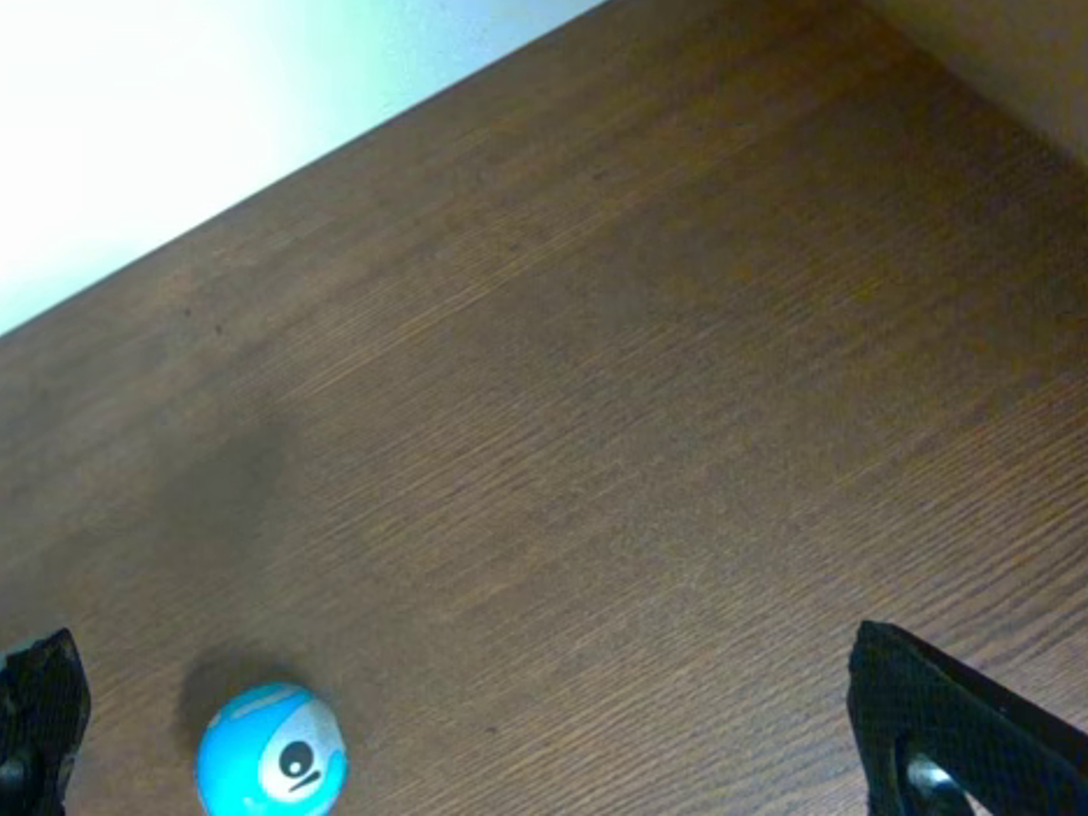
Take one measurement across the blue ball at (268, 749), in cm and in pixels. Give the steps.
Actual span ≈ 5.6 cm
Edge pixels: (201, 749), (345, 749)
Span in pixels = 345 - 201 = 144 px
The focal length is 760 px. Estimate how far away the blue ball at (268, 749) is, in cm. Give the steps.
Distance = focal length * actual span / span in pixels = 760 * 5.6 / 144 = 29.6 cm
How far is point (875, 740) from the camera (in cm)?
8.3
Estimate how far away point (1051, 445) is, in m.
0.33
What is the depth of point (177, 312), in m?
0.45
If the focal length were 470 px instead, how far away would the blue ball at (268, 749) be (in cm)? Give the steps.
Distance = focal length * actual span / span in pixels = 470 * 5.6 / 144 = 18.3 cm
